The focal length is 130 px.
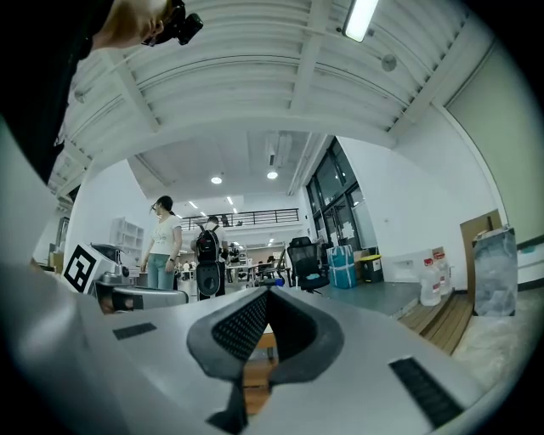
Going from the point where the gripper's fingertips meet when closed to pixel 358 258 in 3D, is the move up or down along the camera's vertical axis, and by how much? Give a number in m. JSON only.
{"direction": "down", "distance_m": 0.762}

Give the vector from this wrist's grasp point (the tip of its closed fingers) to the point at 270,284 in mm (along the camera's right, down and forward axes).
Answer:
(7, 898, 1775)

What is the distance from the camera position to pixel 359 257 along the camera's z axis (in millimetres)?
2559

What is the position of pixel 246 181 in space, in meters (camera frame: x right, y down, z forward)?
(-1.337, -2.256, 6.708)

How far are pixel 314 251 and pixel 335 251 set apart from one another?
748mm

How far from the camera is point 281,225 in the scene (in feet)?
21.152

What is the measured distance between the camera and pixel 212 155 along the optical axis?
497.4 centimetres

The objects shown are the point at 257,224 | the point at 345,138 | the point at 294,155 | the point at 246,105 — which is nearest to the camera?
the point at 246,105

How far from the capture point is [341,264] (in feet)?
7.575

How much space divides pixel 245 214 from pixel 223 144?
3.621m

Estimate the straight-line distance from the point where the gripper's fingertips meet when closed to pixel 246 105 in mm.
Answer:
1865

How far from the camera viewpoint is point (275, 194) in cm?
733.4

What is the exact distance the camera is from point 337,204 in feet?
13.322

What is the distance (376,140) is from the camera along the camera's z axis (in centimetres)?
152.8

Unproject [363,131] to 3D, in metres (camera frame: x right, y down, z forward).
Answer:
(1.383, -1.371, 1.428)

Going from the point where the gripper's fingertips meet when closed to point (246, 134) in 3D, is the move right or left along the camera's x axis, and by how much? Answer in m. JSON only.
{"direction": "left", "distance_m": 0.942}

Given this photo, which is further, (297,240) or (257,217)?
(257,217)

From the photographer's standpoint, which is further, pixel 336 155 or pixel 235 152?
pixel 235 152

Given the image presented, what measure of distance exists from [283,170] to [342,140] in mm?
3480

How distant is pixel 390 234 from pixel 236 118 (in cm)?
312.2

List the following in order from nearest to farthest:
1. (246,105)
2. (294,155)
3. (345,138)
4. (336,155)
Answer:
1. (246,105)
2. (345,138)
3. (336,155)
4. (294,155)

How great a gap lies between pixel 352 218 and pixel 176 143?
687.7cm

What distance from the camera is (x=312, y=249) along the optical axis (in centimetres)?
204.3

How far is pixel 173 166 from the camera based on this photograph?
492.2 centimetres

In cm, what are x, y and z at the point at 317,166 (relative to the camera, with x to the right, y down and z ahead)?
(197.7, -237.2, 500.0)

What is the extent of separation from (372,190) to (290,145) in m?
3.560

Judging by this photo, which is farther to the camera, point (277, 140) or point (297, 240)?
point (277, 140)
